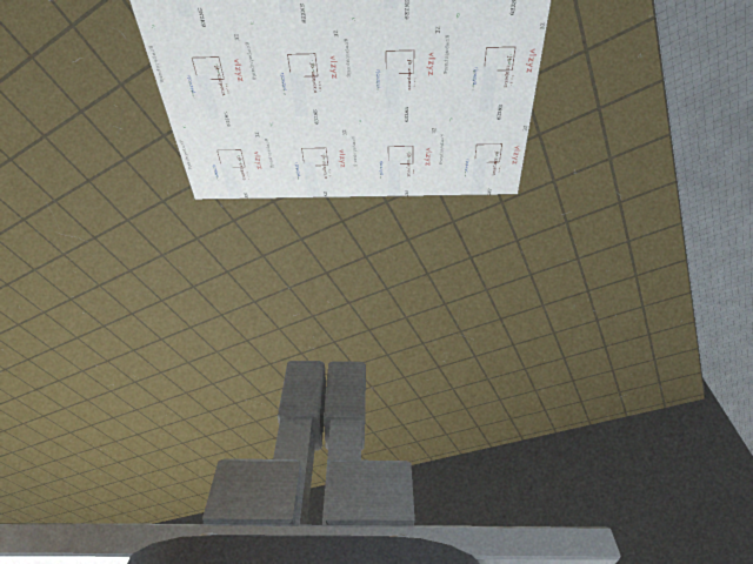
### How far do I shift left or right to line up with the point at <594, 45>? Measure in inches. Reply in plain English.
Lining my fingers up with the point at <594, 45> takes a sideways move of 6.9 in to the right.

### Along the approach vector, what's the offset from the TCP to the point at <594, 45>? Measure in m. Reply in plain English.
To be level with the point at <594, 45>, the gripper must still advance 0.283 m.

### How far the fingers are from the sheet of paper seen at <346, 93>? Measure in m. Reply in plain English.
Straight-line range from the fingertips to the sheet of paper seen at <346, 93>: 0.291 m.

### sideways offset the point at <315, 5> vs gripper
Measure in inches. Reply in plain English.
The lateral offset of the point at <315, 5> from the gripper fingertips is 1.1 in to the left.

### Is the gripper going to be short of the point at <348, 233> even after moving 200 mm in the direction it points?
Yep

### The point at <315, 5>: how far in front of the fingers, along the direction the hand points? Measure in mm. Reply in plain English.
The forward offset of the point at <315, 5> from the gripper's fingertips along the approach axis is 293 mm.

